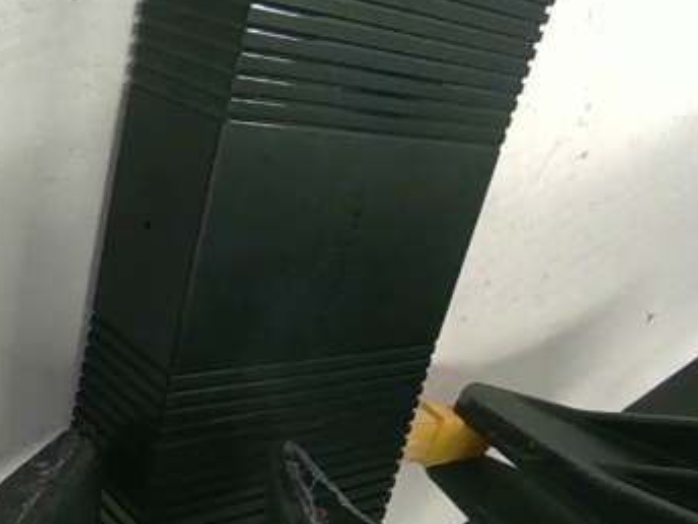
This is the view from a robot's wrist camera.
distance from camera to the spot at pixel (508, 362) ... 25.4 cm
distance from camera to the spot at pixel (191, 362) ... 13.6 cm
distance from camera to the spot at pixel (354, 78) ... 13.6 cm
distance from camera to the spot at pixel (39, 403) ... 14.7 cm
